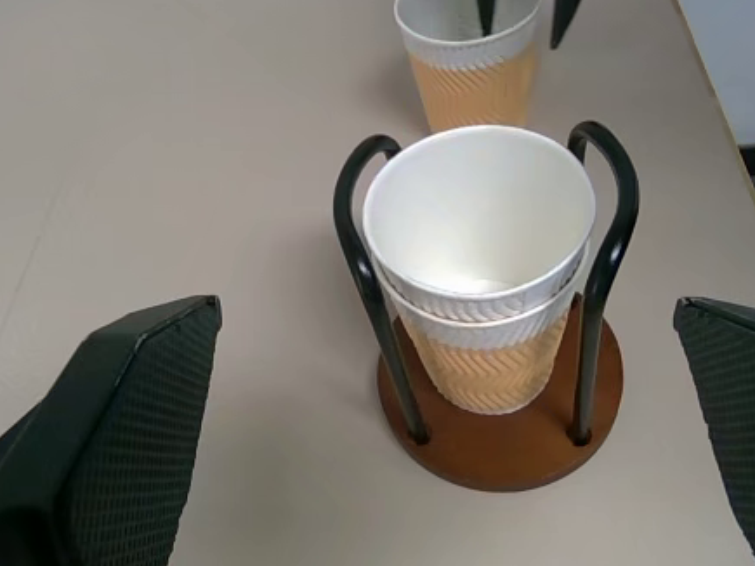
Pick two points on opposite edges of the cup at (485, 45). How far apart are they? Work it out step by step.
Physical span ≈ 6.1 cm
Edges: (407, 45), (533, 45)
Span in pixels = 533 − 407 = 126 px
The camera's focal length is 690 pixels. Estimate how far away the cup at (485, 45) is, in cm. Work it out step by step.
Distance = focal length × physical span / span in pixels = 690 × 6.1 / 126 = 33.4 cm
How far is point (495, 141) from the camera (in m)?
0.240
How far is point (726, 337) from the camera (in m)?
0.090
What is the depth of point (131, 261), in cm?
38.3
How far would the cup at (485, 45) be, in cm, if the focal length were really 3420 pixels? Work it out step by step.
Distance = focal length × physical span / span in pixels = 3420 × 6.1 / 126 = 165.6 cm
